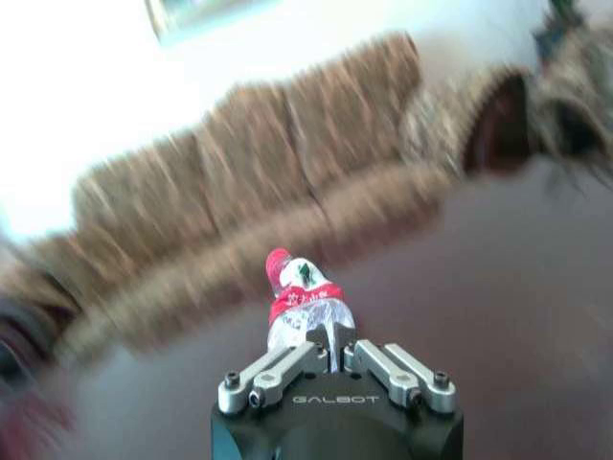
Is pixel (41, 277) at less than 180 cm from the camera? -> yes
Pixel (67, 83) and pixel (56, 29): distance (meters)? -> approximately 0.222 m
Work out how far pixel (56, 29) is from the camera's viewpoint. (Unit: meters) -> approximately 1.764 m
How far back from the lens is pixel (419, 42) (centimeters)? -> approximately 191.8 cm
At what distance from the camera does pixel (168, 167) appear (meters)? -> approximately 1.656 m
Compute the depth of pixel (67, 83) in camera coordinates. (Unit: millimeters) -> approximately 1813 mm
